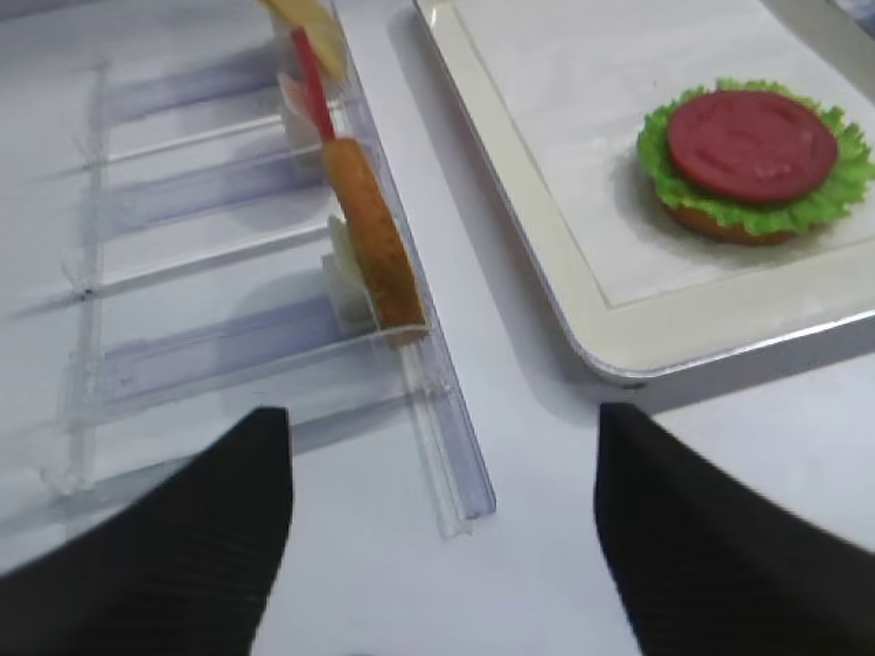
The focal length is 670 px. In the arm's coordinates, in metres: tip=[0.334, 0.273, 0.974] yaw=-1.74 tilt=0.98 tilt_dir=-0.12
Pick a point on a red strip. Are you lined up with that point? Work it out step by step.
Red strip: pixel (298, 37)
Spot straight below the gripper: (470, 620)
Gap right in the image ≈ -0.083 m
Gap up in the image ≈ 0.280 m
Image right, in the arm's axes = (cos(yaw), sin(yaw)) = (cos(-1.74), sin(-1.74)) = (-0.168, -0.986)
Image up, in the arm's axes = (-sin(yaw), cos(yaw)) = (0.986, -0.168)
Move = gap right × image right + gap up × image up = -0.083 × (-0.168, -0.986) + 0.280 × (0.986, -0.168) = (0.290, 0.035) m
Goal = tip + move = (0.334, 0.273) + (0.290, 0.035) = (0.624, 0.308) m
Length of the move = √(0.290² + 0.035²) = 0.292 m
Lined up (within 0.02 m)? 0.292 ≥ 0.02, so no
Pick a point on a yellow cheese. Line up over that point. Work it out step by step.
Yellow cheese: pixel (326, 28)
Spot straight below the gripper: (470, 620)
Gap right in the image ≈ -0.084 m
Gap up in the image ≈ 0.355 m
Image right, in the arm's axes = (cos(yaw), sin(yaw)) = (cos(-1.74), sin(-1.74)) = (-0.168, -0.986)
Image up, in the arm's axes = (-sin(yaw), cos(yaw)) = (0.986, -0.168)
Move = gap right × image right + gap up × image up = -0.084 × (-0.168, -0.986) + 0.355 × (0.986, -0.168) = (0.364, 0.023) m
Goal = tip + move = (0.334, 0.273) + (0.364, 0.023) = (0.698, 0.296) m
Length of the move = √(0.364² + 0.023²) = 0.365 m
Already lined up (within 0.02 m)? 0.365 ≥ 0.02, so no
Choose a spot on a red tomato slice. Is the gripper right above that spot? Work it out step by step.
Red tomato slice: pixel (755, 146)
Spot straight below the gripper: (470, 620)
Gap right in the image ≈ 0.156 m
Gap up in the image ≈ 0.218 m
Image right, in the arm's axes = (cos(yaw), sin(yaw)) = (cos(-1.74), sin(-1.74)) = (-0.168, -0.986)
Image up, in the arm's axes = (-sin(yaw), cos(yaw)) = (0.986, -0.168)
Move = gap right × image right + gap up × image up = 0.156 × (-0.168, -0.986) + 0.218 × (0.986, -0.168) = (0.189, -0.190) m
Goal = tip + move = (0.334, 0.273) + (0.189, -0.190) = (0.523, 0.083) m
Length of the move = √(0.189² + (-0.190)²) = 0.268 m
Lined up (within 0.02 m)? 0.268 ≥ 0.02, so no
